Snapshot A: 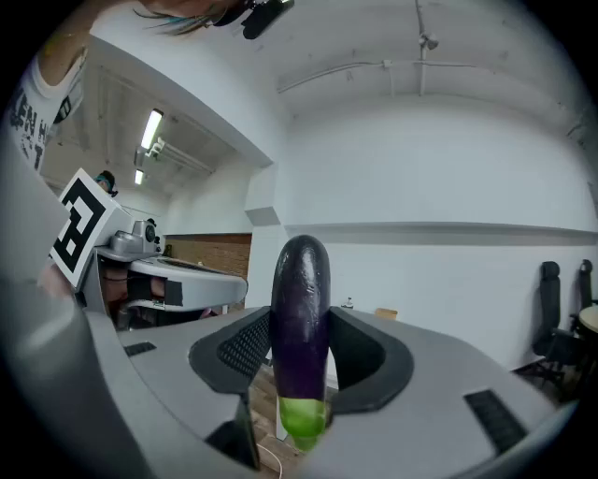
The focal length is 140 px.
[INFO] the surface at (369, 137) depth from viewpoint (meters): 1.25
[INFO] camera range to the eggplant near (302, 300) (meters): 0.10
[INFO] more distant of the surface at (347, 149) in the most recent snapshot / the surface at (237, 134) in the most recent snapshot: surface at (347, 149) in the most recent snapshot
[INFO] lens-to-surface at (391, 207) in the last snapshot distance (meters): 1.06
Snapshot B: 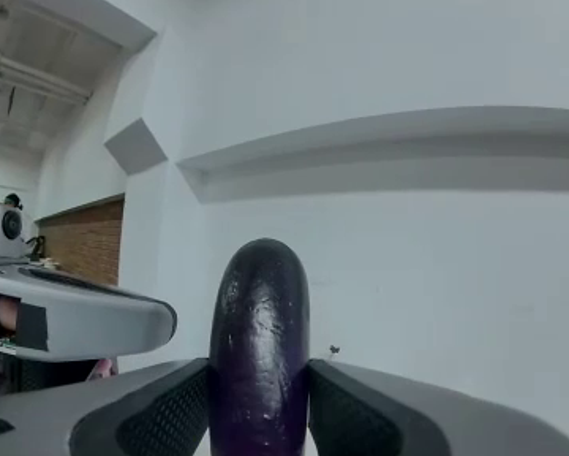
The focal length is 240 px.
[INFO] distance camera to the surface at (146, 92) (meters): 0.91
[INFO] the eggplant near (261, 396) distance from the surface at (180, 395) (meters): 0.03
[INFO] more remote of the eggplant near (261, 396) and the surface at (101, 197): surface at (101, 197)
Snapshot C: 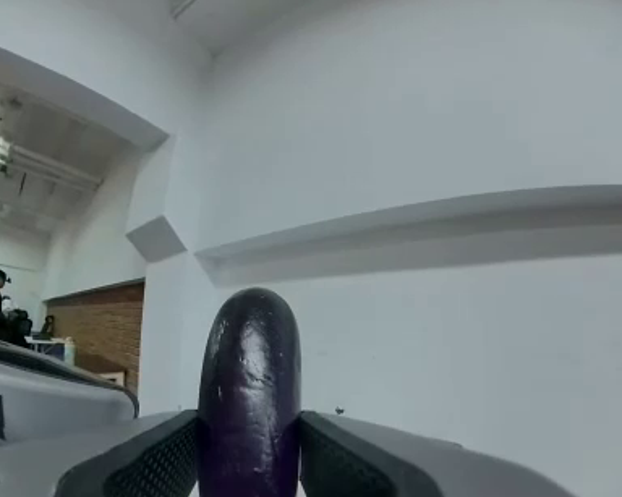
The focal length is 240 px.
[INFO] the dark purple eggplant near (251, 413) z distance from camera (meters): 0.08
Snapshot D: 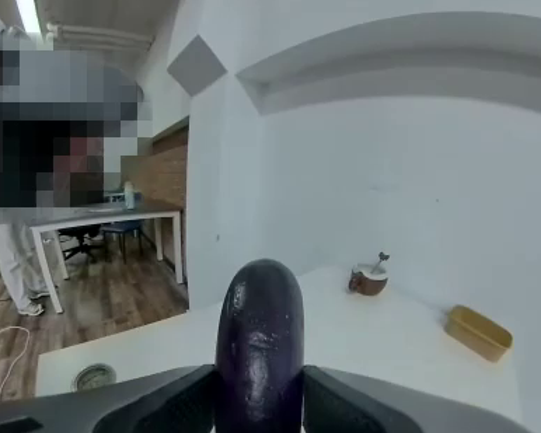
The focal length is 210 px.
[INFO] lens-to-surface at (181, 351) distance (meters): 0.28
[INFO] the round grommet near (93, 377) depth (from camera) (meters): 0.19
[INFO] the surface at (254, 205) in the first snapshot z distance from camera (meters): 1.57
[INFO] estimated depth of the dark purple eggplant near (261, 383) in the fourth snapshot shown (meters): 0.08
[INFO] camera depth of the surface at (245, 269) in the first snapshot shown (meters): 2.05
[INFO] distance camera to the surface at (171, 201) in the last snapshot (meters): 2.34
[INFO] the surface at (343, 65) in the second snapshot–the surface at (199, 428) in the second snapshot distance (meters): 0.87
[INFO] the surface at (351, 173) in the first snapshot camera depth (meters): 1.28
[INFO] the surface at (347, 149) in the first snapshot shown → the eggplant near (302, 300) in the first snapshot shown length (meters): 1.69
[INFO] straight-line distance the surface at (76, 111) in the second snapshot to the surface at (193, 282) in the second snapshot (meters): 4.10
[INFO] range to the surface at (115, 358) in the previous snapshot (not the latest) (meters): 1.68
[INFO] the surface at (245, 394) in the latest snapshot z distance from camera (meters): 0.08
